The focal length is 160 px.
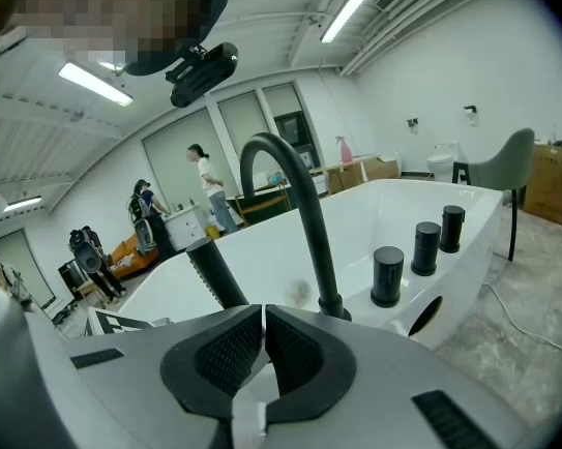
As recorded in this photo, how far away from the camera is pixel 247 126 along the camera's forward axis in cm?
267.3

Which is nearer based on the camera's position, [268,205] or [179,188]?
[268,205]

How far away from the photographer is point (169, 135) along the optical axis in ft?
7.708

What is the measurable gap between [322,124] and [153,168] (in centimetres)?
343.2

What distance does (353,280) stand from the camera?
0.817 metres

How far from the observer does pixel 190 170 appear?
2.603m

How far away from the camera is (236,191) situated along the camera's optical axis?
2.876m

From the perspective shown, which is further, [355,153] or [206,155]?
[355,153]

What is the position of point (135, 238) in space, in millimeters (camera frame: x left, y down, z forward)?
(2900, 267, 2389)

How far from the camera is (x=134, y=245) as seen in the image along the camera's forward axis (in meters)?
2.354

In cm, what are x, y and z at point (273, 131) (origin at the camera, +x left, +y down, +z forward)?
(11.2, -171.9, 268.1)

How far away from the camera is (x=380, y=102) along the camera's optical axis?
2.435 metres

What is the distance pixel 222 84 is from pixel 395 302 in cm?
334.9

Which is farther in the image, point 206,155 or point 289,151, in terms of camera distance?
point 206,155

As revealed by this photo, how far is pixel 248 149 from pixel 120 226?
404.7cm

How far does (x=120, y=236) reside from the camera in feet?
8.065

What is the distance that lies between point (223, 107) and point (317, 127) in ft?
6.082

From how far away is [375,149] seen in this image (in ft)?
10.022

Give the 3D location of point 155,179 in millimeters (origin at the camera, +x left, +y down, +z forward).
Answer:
(2413, -900, 2464)

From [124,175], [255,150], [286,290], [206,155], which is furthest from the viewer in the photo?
[124,175]

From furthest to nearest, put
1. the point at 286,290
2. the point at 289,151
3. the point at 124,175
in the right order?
the point at 124,175
the point at 286,290
the point at 289,151

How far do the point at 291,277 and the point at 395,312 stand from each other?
0.683 m

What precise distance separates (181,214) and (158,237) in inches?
20.38
